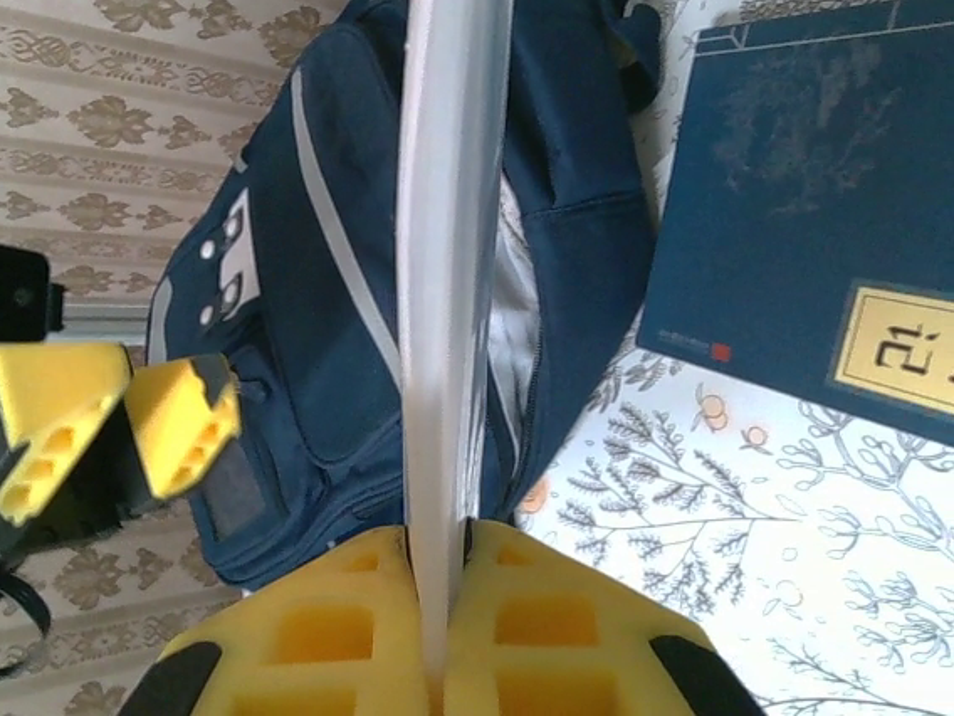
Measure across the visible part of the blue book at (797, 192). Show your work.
Real span ≈ 12.9 cm
Opposite edges: (797, 17), (797, 395)
Span in the image = 395 - 17 = 378 px
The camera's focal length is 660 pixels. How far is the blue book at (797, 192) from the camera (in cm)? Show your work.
Distance = focal length · real span / span in the image = 660 · 12.9 / 378 = 22.5 cm
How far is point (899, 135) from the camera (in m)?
0.20
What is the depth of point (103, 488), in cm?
27.1
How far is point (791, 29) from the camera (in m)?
0.23
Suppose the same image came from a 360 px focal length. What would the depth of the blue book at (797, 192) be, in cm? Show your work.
Distance = focal length · real span / span in the image = 360 · 12.9 / 378 = 12.3 cm
